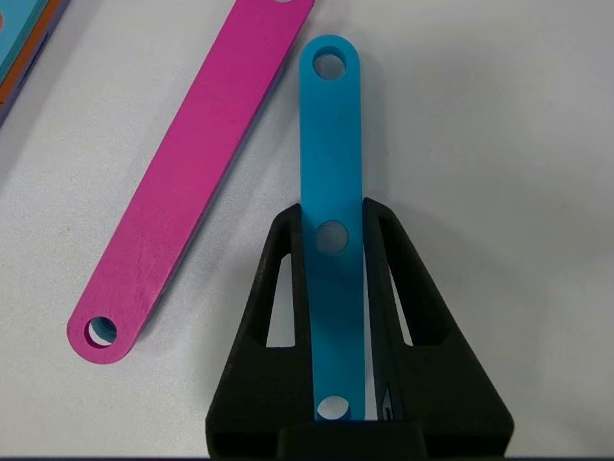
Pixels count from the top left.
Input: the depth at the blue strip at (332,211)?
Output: Approx. 12.5 cm
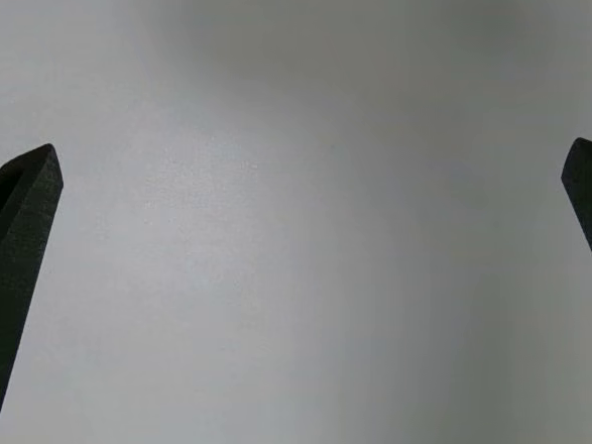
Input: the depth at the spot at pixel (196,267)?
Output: Approx. 25.5 cm
